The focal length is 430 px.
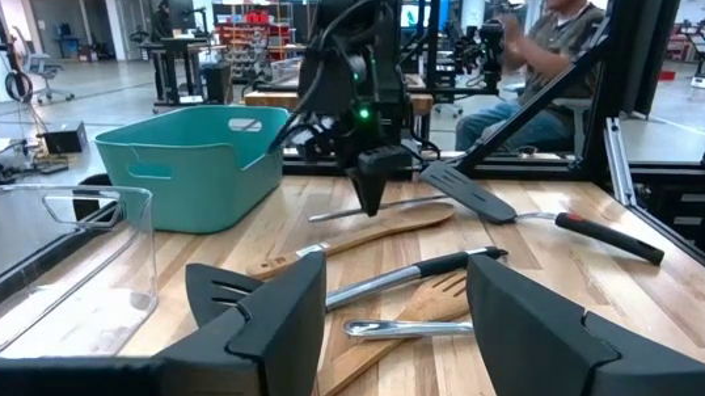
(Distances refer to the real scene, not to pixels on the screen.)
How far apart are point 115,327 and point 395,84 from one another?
0.519 metres

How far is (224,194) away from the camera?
21.41 inches

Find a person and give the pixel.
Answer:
(543, 46)

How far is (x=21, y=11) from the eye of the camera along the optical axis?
435.4cm

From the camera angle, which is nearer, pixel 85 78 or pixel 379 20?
pixel 379 20

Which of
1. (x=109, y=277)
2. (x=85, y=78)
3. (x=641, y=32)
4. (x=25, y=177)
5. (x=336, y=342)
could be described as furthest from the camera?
(x=85, y=78)

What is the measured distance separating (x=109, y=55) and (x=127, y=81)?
34.8cm

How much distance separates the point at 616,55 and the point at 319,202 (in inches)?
21.26

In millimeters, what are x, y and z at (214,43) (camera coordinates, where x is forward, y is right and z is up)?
(4318, -1390, 1546)

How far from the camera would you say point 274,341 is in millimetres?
64

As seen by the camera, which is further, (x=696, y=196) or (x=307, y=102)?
(x=696, y=196)

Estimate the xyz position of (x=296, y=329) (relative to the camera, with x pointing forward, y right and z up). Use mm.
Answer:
(76, -10, -24)

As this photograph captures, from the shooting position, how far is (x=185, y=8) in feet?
13.961

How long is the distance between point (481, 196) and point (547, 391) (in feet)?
2.000

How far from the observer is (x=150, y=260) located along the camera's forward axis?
0.495 metres

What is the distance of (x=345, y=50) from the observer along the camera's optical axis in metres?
0.465

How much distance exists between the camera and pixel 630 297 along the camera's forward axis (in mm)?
421

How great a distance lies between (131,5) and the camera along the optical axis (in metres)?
4.765
